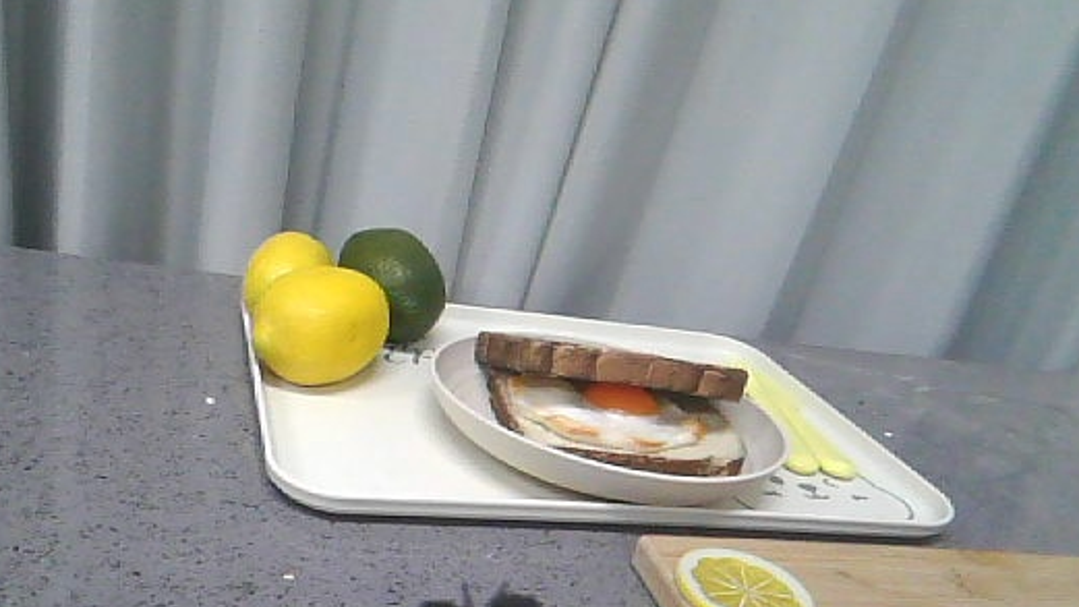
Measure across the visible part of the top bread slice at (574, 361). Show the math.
Physical span ≈ 14.7 cm
Endpoints: (477, 348), (744, 384)
Span in the image = √((744 − 477)² + (384 − 348)²) = 269 px
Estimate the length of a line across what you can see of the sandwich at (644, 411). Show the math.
Physical span ≈ 13.9 cm
Endpoints: (488, 387), (731, 425)
Span in the image = √((731 − 488)² + (425 − 387)²) = 246 px
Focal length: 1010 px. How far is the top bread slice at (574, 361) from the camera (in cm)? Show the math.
Depth = focal length × physical span / span in the image = 1010 × 14.7 / 269 = 55.2 cm
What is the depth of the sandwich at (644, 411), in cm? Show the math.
Depth = focal length × physical span / span in the image = 1010 × 13.9 / 246 = 57.1 cm
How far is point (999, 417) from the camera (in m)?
0.75
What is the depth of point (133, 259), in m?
0.72
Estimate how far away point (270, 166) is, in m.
0.69
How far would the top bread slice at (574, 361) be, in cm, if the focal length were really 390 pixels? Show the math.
Depth = focal length × physical span / span in the image = 390 × 14.7 / 269 = 21.3 cm
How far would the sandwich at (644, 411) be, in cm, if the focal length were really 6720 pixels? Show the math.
Depth = focal length × physical span / span in the image = 6720 × 13.9 / 246 = 379.7 cm
